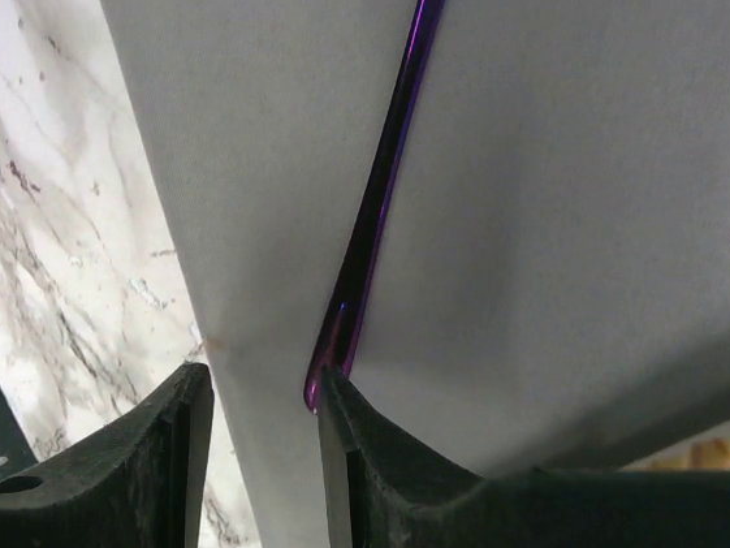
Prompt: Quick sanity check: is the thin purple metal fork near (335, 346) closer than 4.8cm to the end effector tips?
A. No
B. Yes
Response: B.

